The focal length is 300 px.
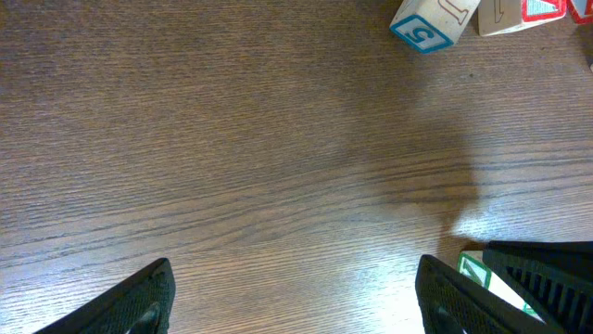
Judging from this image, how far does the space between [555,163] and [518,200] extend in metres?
0.041

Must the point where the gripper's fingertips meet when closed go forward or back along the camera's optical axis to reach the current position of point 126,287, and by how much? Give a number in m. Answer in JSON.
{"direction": "back", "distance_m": 0.023}

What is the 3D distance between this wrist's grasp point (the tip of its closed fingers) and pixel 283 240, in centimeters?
10.1

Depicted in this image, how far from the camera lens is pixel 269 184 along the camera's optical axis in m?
0.187

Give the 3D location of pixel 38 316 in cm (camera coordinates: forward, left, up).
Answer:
(17.3, 15.1, -8.7)

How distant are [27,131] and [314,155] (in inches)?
6.16

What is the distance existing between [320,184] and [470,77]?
0.124 meters

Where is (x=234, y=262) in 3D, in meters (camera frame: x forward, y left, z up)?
(0.191, 0.040, -0.060)

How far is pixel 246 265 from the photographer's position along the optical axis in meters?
0.193

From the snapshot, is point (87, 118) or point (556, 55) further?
point (556, 55)

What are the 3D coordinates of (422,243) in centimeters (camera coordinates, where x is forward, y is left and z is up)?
(21.6, -9.0, -5.5)

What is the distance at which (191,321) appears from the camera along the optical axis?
19.2cm

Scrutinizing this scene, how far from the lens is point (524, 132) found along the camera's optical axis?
21.7 cm

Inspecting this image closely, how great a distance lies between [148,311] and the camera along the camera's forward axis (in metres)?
0.080

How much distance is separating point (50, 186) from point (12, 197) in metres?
0.019

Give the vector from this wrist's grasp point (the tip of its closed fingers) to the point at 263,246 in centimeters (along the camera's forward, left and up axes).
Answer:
(9.8, 2.1, -1.7)

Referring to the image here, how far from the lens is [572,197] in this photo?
0.236m

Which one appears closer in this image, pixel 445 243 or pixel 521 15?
pixel 521 15

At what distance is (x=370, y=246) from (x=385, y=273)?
0.025 metres

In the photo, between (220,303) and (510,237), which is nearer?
(220,303)

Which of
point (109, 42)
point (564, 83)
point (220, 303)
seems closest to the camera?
point (109, 42)

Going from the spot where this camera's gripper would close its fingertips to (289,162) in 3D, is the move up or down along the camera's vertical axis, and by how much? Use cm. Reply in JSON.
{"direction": "up", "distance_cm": 3.7}

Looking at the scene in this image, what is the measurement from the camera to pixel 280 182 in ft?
0.616

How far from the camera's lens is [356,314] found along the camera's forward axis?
8.49 inches

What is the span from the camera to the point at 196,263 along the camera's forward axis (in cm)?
18.6

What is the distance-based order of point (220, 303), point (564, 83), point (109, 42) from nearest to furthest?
point (109, 42), point (220, 303), point (564, 83)

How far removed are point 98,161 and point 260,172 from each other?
0.090 m
